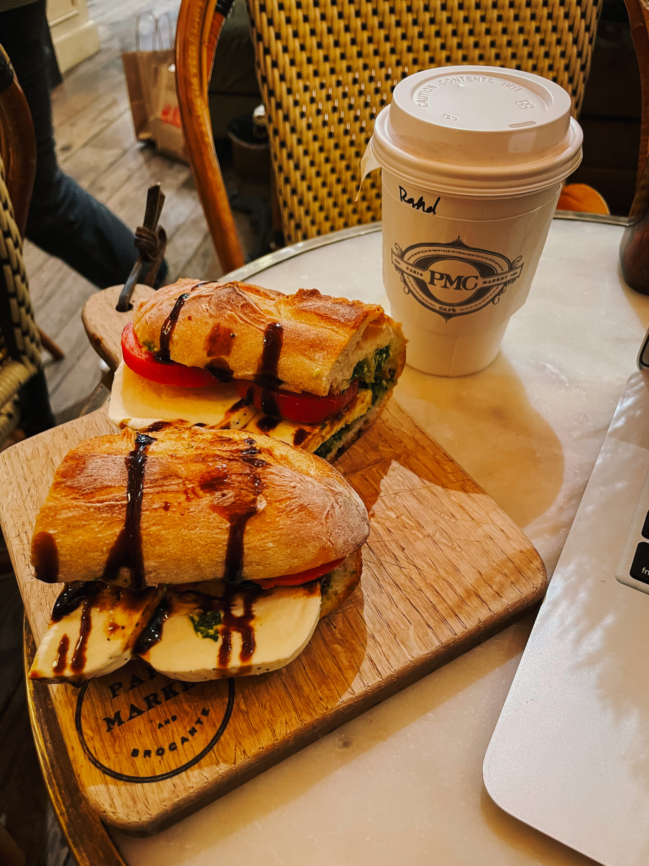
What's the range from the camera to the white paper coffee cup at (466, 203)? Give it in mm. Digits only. 330
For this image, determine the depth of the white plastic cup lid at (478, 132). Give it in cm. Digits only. 31.3
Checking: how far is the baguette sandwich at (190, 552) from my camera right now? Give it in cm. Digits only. 28.1
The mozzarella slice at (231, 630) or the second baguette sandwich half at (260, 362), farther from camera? second baguette sandwich half
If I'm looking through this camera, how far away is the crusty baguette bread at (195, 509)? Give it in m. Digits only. 0.284
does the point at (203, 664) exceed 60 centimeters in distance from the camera no
